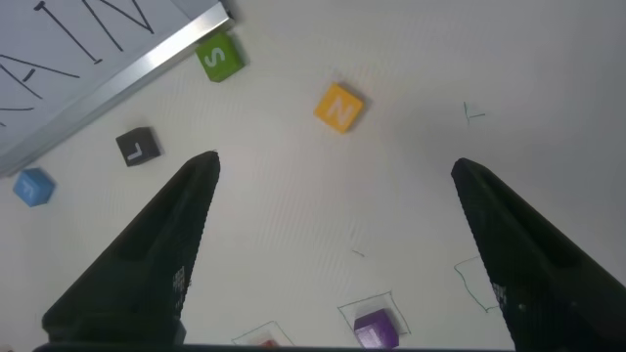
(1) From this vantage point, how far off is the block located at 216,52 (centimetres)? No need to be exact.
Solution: 26
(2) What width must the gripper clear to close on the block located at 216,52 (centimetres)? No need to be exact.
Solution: 3
